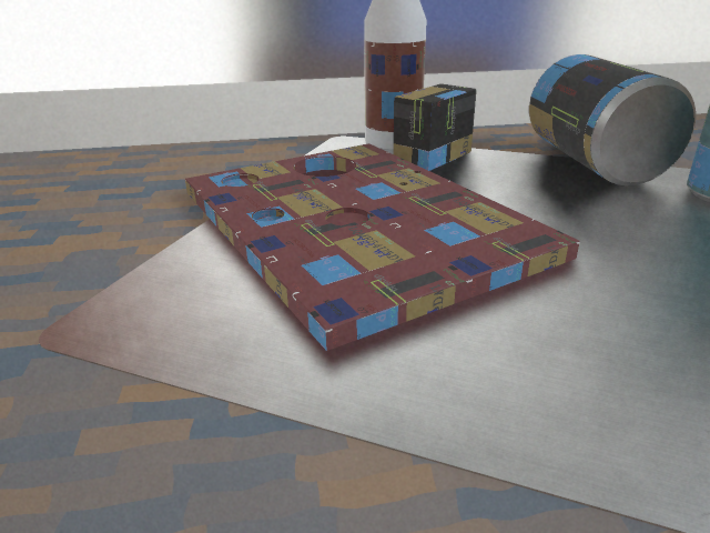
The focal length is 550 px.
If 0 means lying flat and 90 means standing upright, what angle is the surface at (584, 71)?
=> 30°
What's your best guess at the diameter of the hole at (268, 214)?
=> 2 cm
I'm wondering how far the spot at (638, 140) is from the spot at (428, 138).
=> 14 cm
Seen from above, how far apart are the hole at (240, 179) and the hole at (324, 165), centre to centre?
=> 6 cm
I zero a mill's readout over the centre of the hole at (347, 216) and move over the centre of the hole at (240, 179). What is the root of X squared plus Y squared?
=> 10 cm
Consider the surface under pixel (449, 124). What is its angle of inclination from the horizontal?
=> 90°
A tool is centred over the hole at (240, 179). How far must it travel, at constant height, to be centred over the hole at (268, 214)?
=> 7 cm
